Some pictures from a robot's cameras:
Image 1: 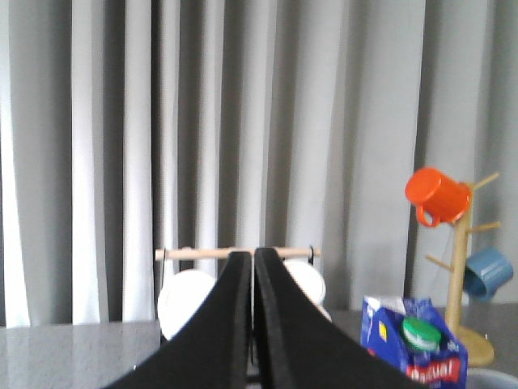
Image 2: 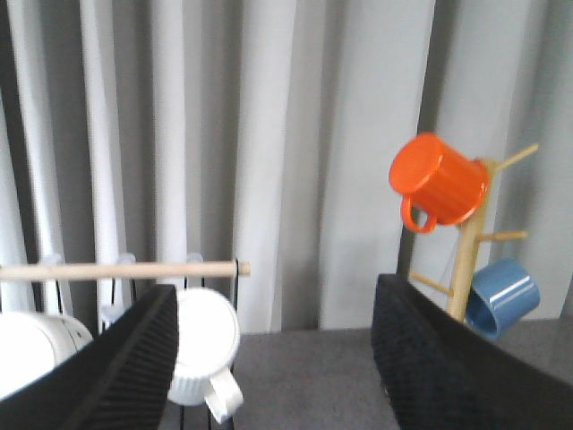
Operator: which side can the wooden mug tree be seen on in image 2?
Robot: Right.
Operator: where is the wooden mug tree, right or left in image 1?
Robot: Right.
